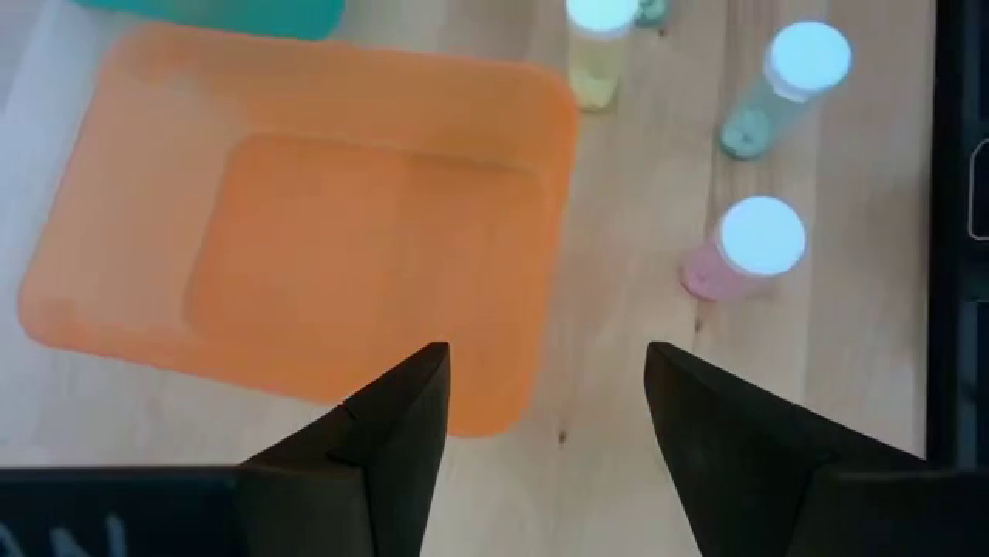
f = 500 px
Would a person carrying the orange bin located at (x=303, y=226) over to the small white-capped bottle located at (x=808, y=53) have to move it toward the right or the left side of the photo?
Right
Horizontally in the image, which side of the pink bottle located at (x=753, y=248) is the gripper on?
Left
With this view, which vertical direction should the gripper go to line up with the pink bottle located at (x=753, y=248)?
Up
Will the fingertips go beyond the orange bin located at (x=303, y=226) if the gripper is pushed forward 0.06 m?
No
